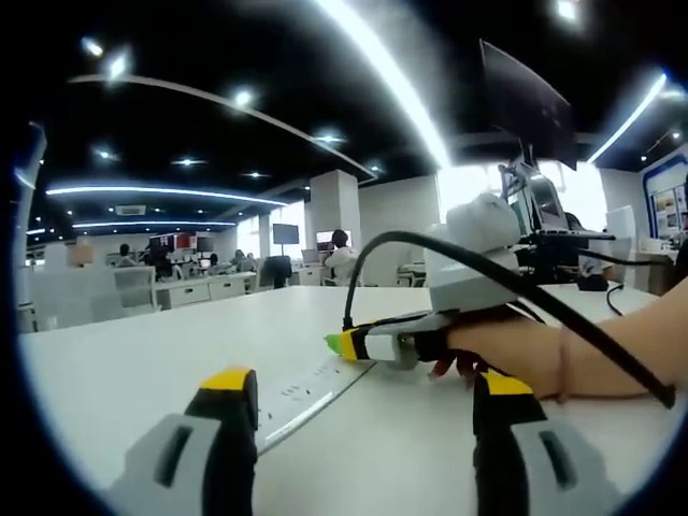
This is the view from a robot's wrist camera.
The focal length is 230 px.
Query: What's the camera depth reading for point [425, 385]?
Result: 0.6 ft
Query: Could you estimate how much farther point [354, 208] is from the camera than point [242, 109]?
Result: 9.3 ft
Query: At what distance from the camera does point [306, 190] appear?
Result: 19.3 ft
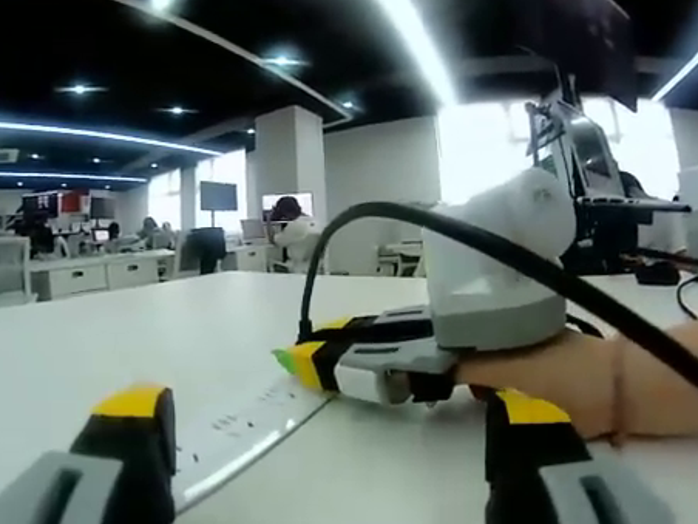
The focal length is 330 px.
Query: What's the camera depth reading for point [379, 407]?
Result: 0.7 ft
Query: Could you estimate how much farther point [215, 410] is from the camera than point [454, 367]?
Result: 0.1 ft
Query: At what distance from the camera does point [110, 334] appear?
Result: 1.0 ft
